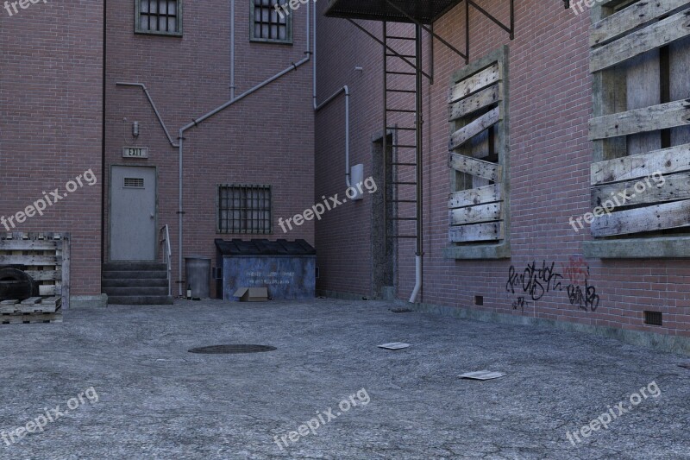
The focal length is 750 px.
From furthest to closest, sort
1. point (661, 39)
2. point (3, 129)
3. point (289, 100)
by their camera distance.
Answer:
point (289, 100) > point (3, 129) > point (661, 39)

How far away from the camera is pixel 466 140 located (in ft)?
36.3

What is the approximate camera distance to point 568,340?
7844 mm

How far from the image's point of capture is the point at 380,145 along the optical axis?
1508 cm

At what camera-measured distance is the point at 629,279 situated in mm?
7555

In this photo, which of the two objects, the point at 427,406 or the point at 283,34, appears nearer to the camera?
the point at 427,406

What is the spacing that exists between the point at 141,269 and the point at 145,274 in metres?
0.31

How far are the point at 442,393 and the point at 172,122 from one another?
14.0 meters

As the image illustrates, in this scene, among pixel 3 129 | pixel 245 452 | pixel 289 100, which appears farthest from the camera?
pixel 289 100

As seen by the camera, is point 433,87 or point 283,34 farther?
point 283,34

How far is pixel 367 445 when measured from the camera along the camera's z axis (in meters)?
4.30

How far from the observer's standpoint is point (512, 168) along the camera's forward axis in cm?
988

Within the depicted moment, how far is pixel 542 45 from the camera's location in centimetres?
923

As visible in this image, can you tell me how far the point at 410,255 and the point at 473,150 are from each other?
2.65 metres

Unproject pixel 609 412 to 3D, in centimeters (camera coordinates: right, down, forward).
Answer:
(179, 123, 508)

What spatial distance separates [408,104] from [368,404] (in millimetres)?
8717

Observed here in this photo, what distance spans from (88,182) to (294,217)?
20.6 feet

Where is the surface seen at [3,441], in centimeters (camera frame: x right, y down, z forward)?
(-196, 121, 429)

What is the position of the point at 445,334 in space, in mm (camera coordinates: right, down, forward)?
(1204, 1251, 8977)

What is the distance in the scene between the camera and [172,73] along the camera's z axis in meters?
18.5

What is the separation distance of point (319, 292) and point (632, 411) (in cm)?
1414

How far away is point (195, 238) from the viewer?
60.2ft

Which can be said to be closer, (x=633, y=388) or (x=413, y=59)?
(x=633, y=388)
